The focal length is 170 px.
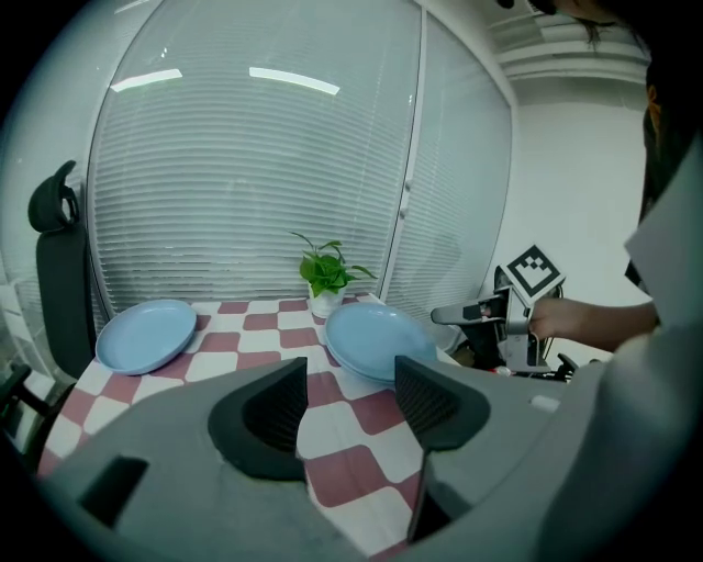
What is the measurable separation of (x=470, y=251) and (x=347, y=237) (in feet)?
2.876

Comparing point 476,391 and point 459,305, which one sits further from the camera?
point 459,305

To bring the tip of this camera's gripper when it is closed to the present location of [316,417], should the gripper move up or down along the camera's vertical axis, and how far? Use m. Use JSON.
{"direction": "down", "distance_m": 0.151}

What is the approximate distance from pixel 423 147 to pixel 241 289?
857 mm

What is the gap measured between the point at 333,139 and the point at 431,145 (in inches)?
17.10

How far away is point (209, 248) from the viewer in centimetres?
38.6

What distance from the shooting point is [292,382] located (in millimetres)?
70

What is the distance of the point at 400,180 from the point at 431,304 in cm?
71.0

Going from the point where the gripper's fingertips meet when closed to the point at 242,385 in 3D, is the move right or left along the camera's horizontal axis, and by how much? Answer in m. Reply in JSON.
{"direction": "left", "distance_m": 0.049}

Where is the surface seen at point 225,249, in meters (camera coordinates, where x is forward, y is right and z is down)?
(0.411, -0.365, -0.082)

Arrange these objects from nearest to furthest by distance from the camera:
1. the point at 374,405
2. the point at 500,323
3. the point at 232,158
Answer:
1. the point at 500,323
2. the point at 374,405
3. the point at 232,158

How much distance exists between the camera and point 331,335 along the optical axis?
13.56 inches

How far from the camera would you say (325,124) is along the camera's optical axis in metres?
0.389

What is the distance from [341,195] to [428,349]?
50.1 centimetres

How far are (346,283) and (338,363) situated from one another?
19.7cm

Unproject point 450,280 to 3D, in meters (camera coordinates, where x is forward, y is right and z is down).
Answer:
(0.939, 0.616, 0.016)

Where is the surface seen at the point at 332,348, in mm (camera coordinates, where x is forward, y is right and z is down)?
(304, -37, 137)

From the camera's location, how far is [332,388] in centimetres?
25.1

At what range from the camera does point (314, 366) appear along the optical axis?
0.954 ft

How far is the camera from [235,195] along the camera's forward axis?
372 mm

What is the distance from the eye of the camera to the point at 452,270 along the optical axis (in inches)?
35.76

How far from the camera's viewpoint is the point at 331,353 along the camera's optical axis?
0.299 metres

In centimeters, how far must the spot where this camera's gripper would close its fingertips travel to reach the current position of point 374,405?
19.6

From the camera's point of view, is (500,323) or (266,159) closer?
(500,323)

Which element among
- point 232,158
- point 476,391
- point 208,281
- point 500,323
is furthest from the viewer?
point 208,281

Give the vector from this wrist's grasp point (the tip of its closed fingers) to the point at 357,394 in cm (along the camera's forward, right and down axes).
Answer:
(13.5, 0.2, 14.4)

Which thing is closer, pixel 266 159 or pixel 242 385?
pixel 242 385
